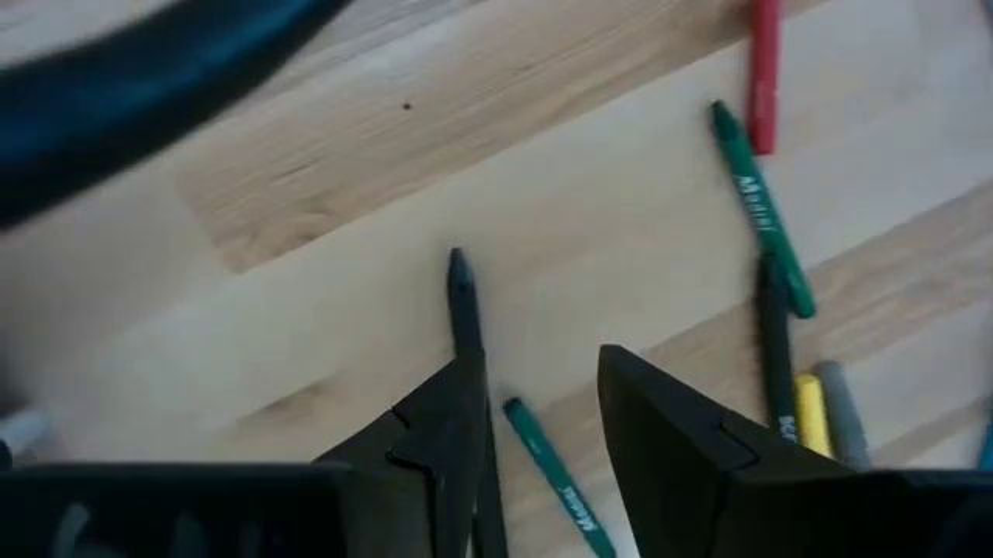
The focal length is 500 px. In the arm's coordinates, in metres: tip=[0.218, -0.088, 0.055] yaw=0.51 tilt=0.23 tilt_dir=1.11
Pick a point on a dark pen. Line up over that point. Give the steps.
Dark pen: at (461, 296)
Going straight down, the gripper lands at: (493, 297)
Offset right in the picture ≈ -0.012 m
Offset up in the picture ≈ 0.002 m
Picture right, in the arm's axes = (cos(yaw), sin(yaw)) = (cos(0.51), sin(0.51)) = (0.873, 0.488)
Picture up, in the arm's axes = (-sin(yaw), cos(yaw)) = (-0.488, 0.873)
Move = offset right × picture right + offset up × picture up = -0.012 × (0.873, 0.488) + 0.002 × (-0.488, 0.873) = (-0.011, -0.004) m
New position = tip + move = (0.218, -0.088) + (-0.011, -0.004) = (0.207, -0.092) m
Length of the move = √((-0.011)² + (-0.004)²) = 0.012 m
Lined up already (within 0.02 m)? 0.012 < 0.02, so yes
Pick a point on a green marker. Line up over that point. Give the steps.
Green marker: at (545, 462)
Going straight down, the gripper lands at: (493, 297)
Offset right in the picture ≈ 0.018 m
Offset up in the picture ≈ -0.063 m
Picture right, in the arm's axes = (cos(yaw), sin(yaw)) = (cos(0.51), sin(0.51)) = (0.873, 0.488)
Picture up, in the arm's axes = (-sin(yaw), cos(yaw)) = (-0.488, 0.873)
Move = offset right × picture right + offset up × picture up = 0.018 × (0.873, 0.488) + (-0.063) × (-0.488, 0.873) = (0.046, -0.046) m
New position = tip + move = (0.218, -0.088) + (0.046, -0.046) = (0.264, -0.134) m
Length of the move = √(0.046² + (-0.046)²) = 0.065 m
Lined up already (within 0.02 m)? 0.065 ≥ 0.02, so no
